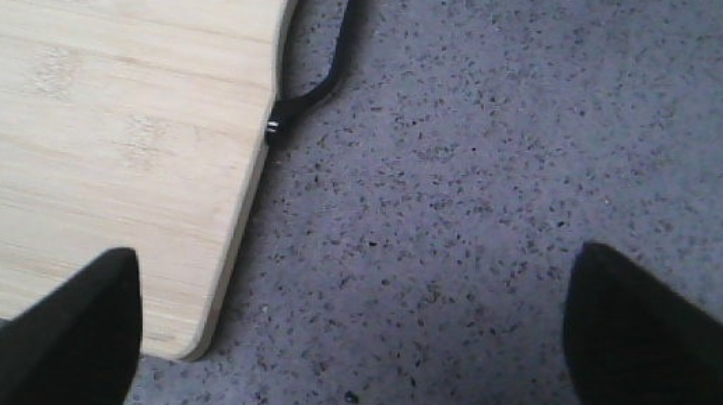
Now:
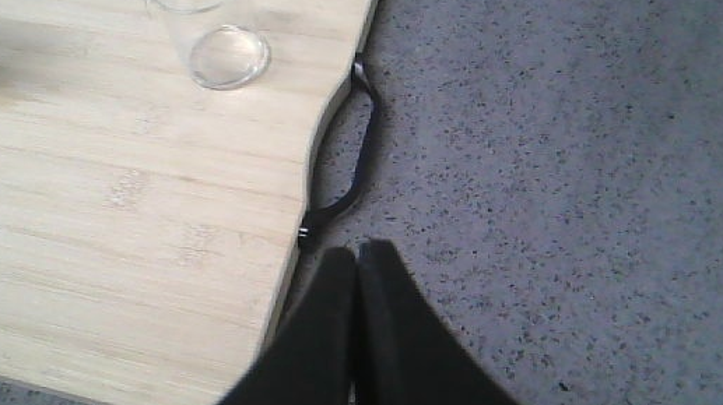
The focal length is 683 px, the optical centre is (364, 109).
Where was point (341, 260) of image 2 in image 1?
on the gripper
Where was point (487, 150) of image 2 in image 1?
[492, 27]
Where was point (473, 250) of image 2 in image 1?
[472, 147]
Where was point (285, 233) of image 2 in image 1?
[251, 129]
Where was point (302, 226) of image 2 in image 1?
[271, 120]
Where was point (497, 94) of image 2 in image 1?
out of view
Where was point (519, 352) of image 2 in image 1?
[522, 264]
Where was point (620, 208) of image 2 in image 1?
[644, 98]
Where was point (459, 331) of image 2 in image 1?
[454, 240]
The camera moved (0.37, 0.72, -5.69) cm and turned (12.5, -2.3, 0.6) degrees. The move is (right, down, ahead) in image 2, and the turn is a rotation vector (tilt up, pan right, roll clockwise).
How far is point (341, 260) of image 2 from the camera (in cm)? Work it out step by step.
In image 1: it moves with the camera, so can't triangulate
Depth ≈ 10.6 cm
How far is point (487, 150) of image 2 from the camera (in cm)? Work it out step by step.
In image 1: (492, 27)
Lens distortion: small
Corrected for the turn = (492, 27) rotated by (-12.5, 2.3, -0.6) degrees = (520, 175)
Disparity in x = 520 - 487 = 33 px
Pixels from centre = 520 - 364 = 156 px
Depth = (focal length × move right - pixels from centre × move ahead) / disparity = (683 × 0.37 - 156 × (-5.69)) / 33 = (252.71 - (-887.64)) / 33 = 1140.35 / 33 = 34.6 cm
